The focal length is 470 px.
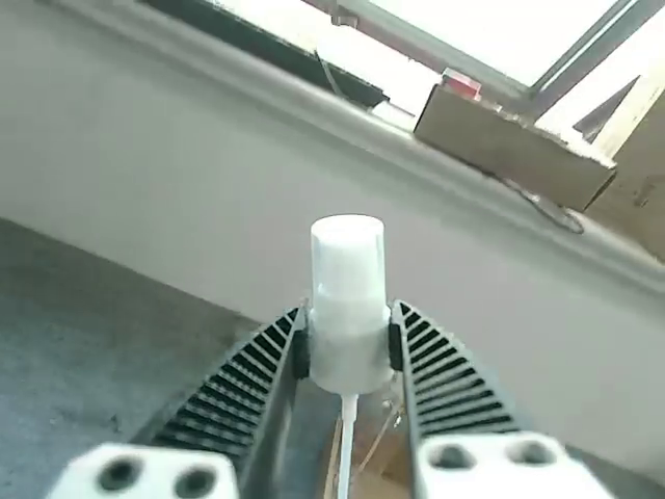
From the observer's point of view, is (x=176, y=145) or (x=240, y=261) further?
(x=240, y=261)

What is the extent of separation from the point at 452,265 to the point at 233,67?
11.98 inches

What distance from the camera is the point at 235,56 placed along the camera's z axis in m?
0.422

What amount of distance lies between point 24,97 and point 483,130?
43.7 cm

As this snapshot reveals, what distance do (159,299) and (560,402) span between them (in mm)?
501

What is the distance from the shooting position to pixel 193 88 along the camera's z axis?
453mm

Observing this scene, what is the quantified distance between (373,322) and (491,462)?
0.166ft

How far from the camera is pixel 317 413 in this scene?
18.61 inches

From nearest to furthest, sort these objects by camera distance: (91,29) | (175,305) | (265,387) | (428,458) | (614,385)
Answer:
(428,458) < (265,387) < (91,29) < (175,305) < (614,385)

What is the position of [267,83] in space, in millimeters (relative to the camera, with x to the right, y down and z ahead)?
(-59, -151, 432)

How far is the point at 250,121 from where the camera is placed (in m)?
0.464

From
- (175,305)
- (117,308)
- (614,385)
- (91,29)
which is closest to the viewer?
(91,29)

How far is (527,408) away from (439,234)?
0.269 meters

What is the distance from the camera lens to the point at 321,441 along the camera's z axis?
44.2 cm

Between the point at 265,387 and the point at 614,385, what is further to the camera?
the point at 614,385

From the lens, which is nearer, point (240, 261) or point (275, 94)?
point (275, 94)

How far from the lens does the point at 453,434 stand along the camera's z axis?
85 millimetres

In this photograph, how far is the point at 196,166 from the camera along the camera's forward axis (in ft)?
1.586

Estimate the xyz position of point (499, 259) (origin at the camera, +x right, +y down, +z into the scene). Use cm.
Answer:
(18.4, 1.2, 51.7)

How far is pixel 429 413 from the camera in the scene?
90 millimetres

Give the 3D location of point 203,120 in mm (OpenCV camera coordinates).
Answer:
(-127, -127, 465)

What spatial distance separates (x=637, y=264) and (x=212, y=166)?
0.444m

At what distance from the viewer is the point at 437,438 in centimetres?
8.0
